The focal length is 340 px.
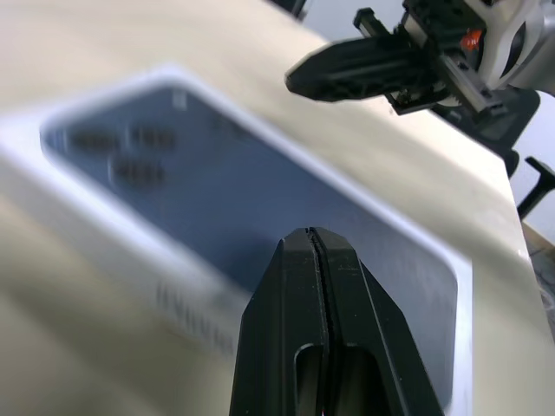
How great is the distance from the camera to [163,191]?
115 mm

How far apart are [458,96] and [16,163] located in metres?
0.186

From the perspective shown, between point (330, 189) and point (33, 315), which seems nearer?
point (33, 315)

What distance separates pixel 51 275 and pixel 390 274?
0.399 ft

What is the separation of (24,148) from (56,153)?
0.034ft

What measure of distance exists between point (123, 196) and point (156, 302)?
3.6cm

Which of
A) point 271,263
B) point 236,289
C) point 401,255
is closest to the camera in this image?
point 271,263

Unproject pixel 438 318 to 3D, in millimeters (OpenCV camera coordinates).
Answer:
(61, 42, 131)

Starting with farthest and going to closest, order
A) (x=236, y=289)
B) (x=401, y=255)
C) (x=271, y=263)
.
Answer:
(x=401, y=255), (x=236, y=289), (x=271, y=263)

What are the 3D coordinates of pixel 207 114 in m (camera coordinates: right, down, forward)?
(-0.035, -0.045, 0.159)

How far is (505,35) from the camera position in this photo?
17.3 centimetres

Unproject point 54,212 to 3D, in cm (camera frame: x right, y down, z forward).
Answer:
(-7.4, 0.1, 10.8)

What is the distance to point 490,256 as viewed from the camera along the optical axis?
26.1 centimetres

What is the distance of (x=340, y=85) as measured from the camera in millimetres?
175

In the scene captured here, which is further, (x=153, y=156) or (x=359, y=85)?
(x=359, y=85)

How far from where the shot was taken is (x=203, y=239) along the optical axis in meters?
0.108

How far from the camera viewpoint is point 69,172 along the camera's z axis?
0.110m

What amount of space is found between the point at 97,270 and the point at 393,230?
12.2 cm

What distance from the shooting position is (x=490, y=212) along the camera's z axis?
1.088 ft

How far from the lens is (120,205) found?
0.108m

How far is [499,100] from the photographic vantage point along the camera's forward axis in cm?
15.8
